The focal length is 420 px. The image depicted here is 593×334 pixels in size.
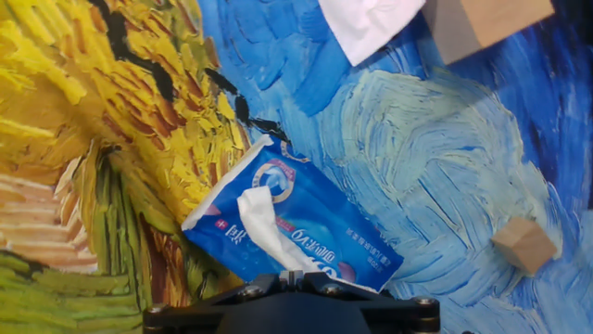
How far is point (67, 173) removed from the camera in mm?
320

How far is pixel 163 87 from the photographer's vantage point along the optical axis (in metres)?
0.323

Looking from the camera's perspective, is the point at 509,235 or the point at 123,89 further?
the point at 509,235

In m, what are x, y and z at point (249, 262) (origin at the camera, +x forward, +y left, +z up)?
(0.307, 0.037, -0.073)

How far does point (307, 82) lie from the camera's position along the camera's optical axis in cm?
33.4

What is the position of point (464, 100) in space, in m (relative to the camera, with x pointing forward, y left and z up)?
(0.347, -0.136, 0.051)

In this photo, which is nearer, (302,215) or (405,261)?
(302,215)

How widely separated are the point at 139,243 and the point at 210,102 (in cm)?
12.3

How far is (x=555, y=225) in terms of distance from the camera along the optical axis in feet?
1.191

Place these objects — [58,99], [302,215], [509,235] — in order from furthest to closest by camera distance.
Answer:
[509,235]
[58,99]
[302,215]

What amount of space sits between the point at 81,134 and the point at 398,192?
253mm

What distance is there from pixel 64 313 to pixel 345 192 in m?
0.239

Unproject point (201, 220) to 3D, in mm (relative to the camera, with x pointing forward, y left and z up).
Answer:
(298, 70, -41)

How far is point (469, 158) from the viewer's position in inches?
13.86

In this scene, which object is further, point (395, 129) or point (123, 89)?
point (395, 129)

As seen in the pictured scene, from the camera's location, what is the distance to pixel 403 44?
0.336 metres

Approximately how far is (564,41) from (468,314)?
245 millimetres

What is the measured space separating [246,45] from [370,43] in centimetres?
9.7

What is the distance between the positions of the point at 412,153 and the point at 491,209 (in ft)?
0.272

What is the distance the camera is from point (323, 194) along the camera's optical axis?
0.995ft

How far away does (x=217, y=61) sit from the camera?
326 millimetres

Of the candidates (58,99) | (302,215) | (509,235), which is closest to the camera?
(302,215)

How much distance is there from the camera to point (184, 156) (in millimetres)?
328
